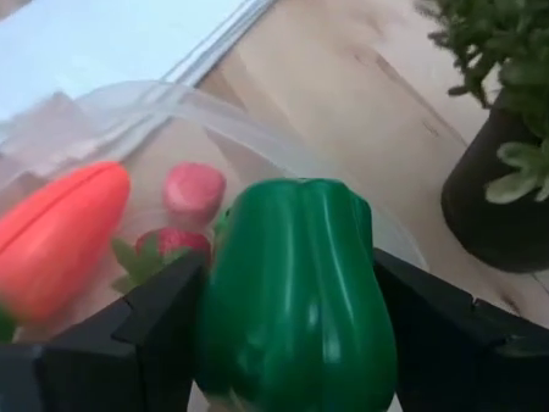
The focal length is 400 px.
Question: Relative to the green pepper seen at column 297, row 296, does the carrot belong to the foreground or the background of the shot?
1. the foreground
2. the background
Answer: 2

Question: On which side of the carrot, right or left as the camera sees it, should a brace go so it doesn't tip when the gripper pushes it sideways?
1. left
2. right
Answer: 1

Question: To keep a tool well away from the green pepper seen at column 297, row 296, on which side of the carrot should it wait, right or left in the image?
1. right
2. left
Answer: 2

